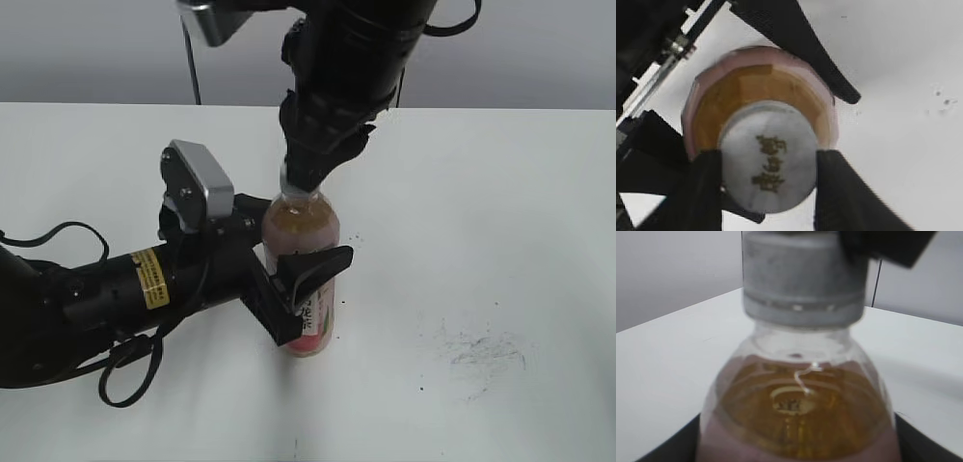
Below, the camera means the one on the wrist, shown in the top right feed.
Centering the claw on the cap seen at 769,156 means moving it 0 mm left and 9 mm up.
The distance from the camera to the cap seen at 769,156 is 117 mm.
